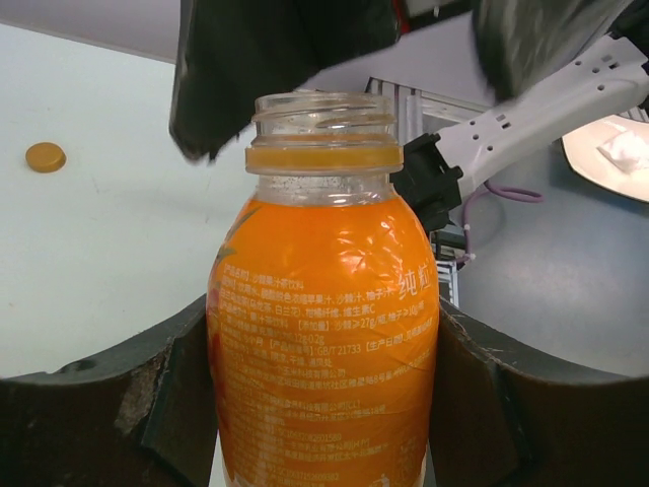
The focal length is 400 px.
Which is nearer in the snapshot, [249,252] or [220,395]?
[220,395]

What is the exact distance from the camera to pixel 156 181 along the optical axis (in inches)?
19.62

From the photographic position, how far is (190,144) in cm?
12.6

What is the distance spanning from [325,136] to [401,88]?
2.164 feet

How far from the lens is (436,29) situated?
605 mm

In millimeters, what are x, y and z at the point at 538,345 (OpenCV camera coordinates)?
(263, 123, 491)

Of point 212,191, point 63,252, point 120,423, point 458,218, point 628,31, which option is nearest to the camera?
point 120,423

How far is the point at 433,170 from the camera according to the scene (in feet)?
1.321

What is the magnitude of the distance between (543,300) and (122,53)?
0.710 metres

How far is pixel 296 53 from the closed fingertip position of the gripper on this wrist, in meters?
0.096

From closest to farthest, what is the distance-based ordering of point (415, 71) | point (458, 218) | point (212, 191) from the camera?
1. point (212, 191)
2. point (458, 218)
3. point (415, 71)

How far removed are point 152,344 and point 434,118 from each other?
2.194 ft

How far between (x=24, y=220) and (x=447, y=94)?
0.651 metres

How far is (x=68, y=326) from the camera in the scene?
39.5 cm

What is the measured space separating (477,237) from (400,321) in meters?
0.506

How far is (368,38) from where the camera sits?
0.146 meters

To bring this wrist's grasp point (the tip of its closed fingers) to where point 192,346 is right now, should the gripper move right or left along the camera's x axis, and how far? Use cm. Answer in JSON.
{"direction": "left", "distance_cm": 3.2}

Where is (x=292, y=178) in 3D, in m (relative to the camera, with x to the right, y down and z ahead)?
(-0.008, -0.016, 0.093)

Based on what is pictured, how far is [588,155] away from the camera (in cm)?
67.6

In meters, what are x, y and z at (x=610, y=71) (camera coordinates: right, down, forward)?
(0.255, -0.158, 0.353)

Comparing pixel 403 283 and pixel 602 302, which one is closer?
pixel 403 283

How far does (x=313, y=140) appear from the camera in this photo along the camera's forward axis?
0.089 meters

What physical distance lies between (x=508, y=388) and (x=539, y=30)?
7.7cm

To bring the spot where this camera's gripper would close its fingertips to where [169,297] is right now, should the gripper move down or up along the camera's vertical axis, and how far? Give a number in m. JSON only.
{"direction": "down", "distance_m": 0.038}

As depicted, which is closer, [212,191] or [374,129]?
[374,129]

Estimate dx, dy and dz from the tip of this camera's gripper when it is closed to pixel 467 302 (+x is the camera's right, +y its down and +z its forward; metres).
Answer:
(0.179, 0.053, 0.351)

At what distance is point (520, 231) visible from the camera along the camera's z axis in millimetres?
578
